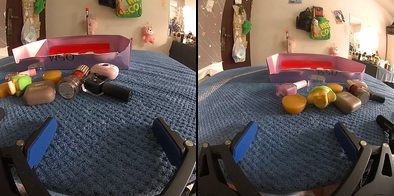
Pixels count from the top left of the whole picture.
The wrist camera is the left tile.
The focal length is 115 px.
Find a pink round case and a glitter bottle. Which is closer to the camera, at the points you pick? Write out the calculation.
Pink round case: at (104, 70), depth ≈ 20.0 cm
Glitter bottle: at (71, 83), depth ≈ 15.0 cm
Compare the depths: 15.0 < 20.0
Answer: glitter bottle
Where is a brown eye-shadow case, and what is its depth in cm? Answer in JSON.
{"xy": [39, 92], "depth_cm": 13.6}
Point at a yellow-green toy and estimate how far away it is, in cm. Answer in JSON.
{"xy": [20, 82], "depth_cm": 14.4}
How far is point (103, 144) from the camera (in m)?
0.09
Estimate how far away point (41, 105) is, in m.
0.14
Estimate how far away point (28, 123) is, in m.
0.11
